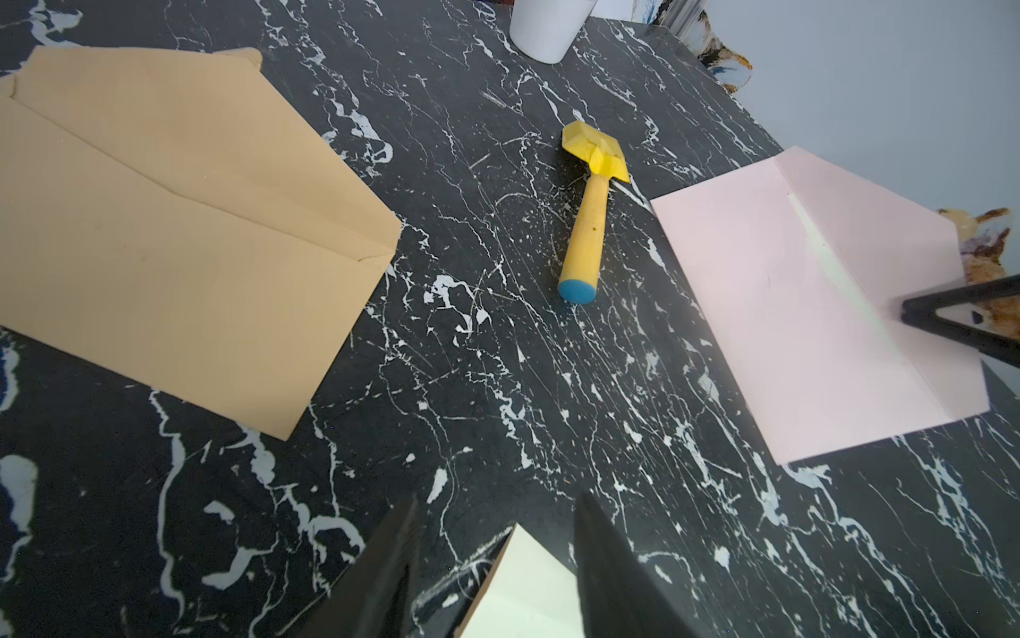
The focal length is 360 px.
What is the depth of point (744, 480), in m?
0.227
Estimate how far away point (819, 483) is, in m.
0.247
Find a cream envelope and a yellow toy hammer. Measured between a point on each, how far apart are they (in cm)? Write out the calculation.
Cream envelope: pixel (805, 251), depth ~ 27.5 cm
Yellow toy hammer: pixel (586, 142), depth ~ 29.1 cm
Offset in the image plane ~ 18.7 cm
Depth offset = 29.1 - 27.5 = 1.6 cm
Straight-line distance = sqrt(offset in the image plane**2 + depth offset**2) = sqrt(18.7**2 + 1.6**2) = 18.8 cm
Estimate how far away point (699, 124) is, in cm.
44.9
